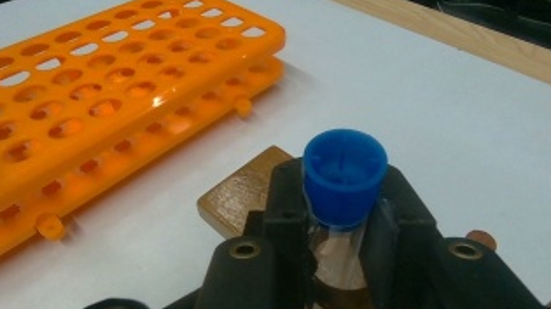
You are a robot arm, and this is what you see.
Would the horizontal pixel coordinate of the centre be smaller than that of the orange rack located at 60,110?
no
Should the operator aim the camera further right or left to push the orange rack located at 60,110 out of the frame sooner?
right
